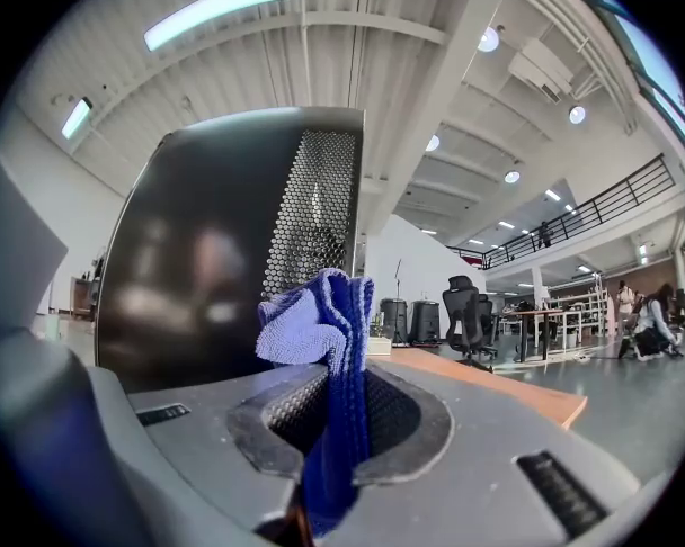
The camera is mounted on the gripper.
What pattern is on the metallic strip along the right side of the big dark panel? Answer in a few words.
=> A grid of small round holes
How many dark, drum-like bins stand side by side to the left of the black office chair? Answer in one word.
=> Two
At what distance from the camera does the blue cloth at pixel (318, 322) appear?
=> 95 millimeters
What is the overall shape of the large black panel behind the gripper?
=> It is roughly rectangular, with its left side looking curved.
